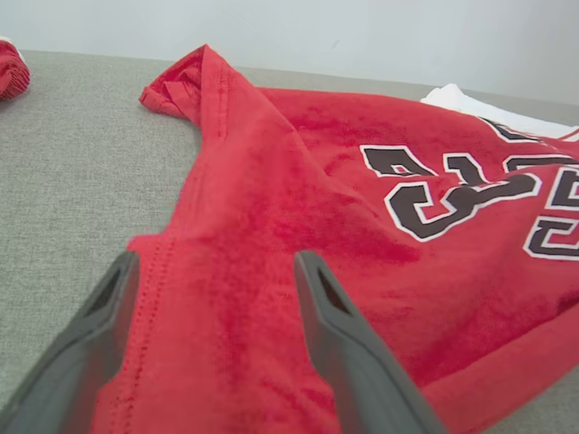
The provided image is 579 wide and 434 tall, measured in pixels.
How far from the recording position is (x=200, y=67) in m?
0.263

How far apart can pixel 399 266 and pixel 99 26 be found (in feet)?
1.672

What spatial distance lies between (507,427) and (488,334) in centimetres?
3.9

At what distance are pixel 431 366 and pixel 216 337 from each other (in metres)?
0.089

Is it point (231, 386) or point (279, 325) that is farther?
point (279, 325)

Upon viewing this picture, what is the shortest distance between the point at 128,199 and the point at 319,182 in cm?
9.7

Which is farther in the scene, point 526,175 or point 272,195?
point 526,175

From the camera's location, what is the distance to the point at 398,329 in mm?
168

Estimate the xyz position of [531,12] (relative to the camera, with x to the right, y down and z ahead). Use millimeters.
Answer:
(372, -319, 683)

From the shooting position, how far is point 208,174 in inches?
7.50

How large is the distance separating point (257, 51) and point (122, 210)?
47.1 cm

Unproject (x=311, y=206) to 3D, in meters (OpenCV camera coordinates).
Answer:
(0.010, -0.005, 0.200)

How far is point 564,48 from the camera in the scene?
74.0 centimetres

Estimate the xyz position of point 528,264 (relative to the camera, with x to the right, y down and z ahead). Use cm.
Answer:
(11.6, 2.4, 21.8)

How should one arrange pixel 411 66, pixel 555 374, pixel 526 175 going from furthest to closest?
pixel 411 66
pixel 526 175
pixel 555 374

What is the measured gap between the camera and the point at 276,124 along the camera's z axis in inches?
8.45

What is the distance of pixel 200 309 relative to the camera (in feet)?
0.450

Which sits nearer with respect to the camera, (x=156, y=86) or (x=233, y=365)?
(x=233, y=365)

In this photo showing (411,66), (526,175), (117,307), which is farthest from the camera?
(411,66)

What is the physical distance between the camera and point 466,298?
7.26 inches

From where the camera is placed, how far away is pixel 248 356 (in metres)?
0.140

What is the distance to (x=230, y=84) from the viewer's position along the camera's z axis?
242 millimetres

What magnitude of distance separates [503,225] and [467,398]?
0.331 feet
